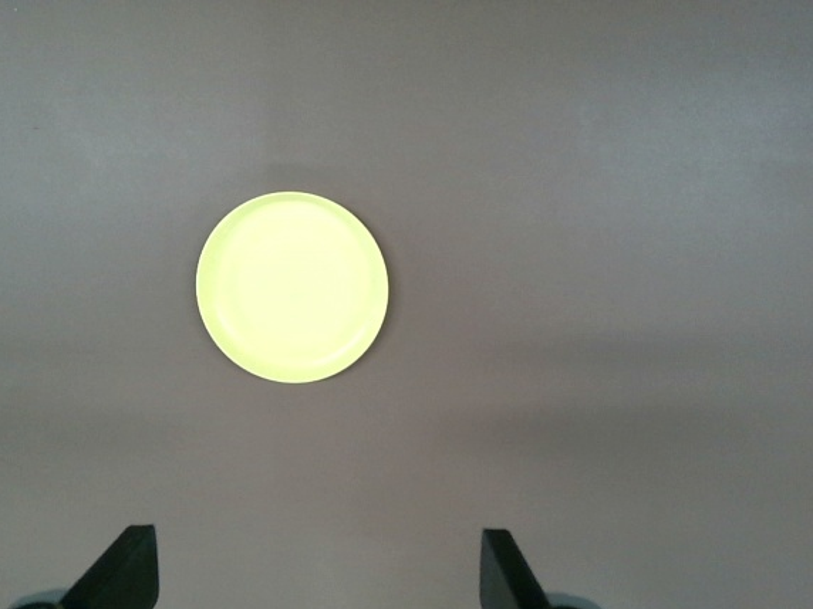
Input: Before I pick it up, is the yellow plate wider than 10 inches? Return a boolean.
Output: false
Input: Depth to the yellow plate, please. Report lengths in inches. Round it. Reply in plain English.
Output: Approximately 21 inches.
